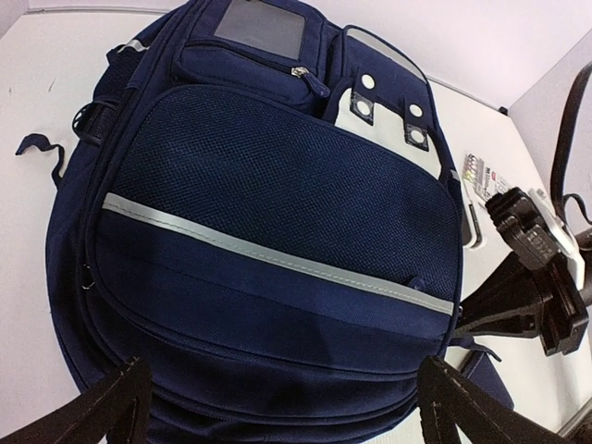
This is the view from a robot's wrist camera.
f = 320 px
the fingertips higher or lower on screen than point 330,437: higher
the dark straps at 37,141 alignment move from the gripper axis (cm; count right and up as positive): [-27.1, 4.8]
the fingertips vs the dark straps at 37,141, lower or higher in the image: lower
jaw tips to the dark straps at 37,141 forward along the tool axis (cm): 20.5
